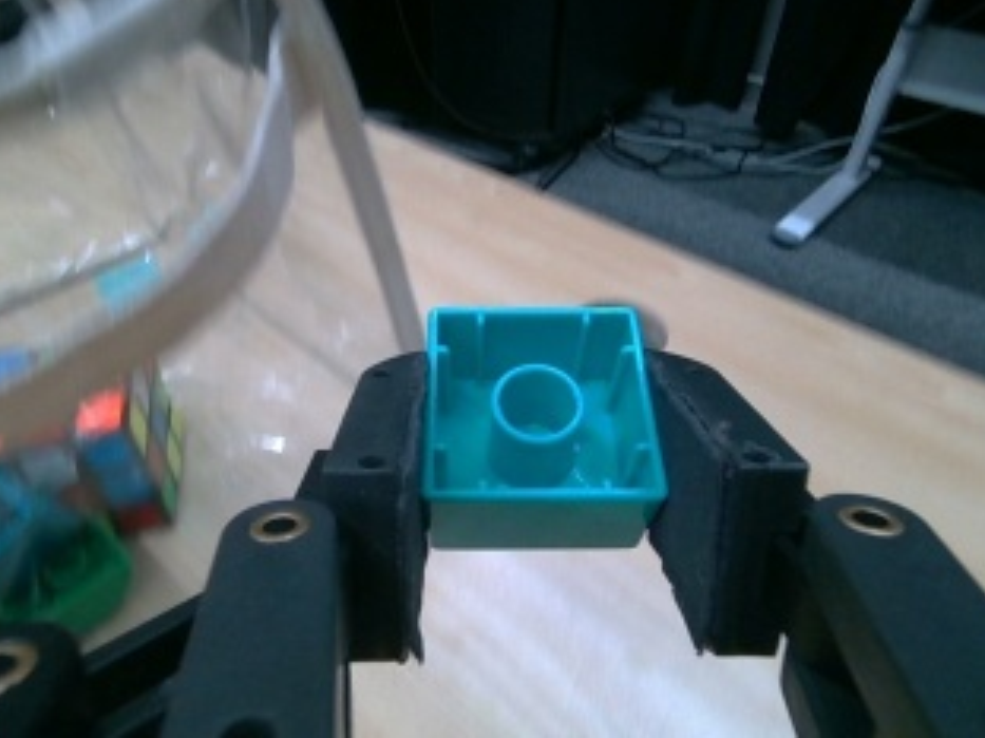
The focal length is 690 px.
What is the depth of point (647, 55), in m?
1.860
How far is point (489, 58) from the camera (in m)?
1.567
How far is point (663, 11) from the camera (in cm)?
181.4
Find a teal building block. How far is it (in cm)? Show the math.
Location: (540, 445)
Endpoints: (544, 308), (544, 546)
Size in the image = 546 - 308 = 238 px
Actual size: about 3.3 cm
Depth = focal length * actual size / size in the image = 690 * 3.3 / 238 = 9.6 cm
